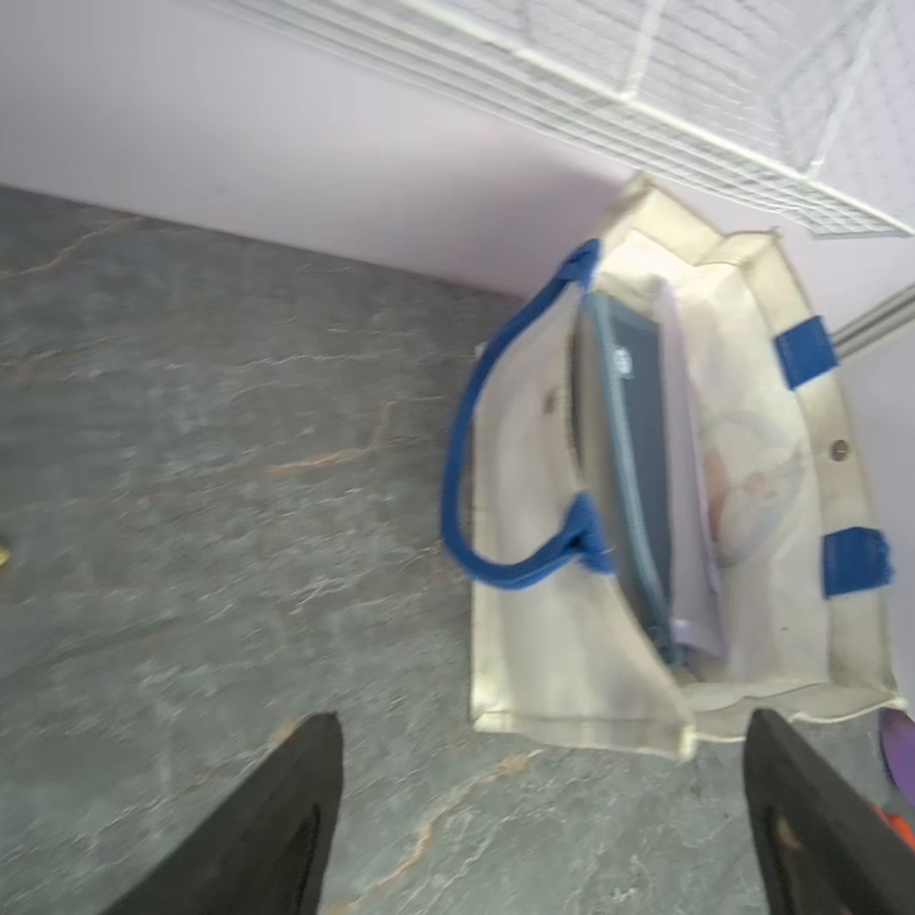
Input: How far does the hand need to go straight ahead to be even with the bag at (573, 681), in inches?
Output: 5 inches
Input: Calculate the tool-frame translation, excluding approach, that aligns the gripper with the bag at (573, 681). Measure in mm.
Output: right by 23 millimetres, down by 140 millimetres
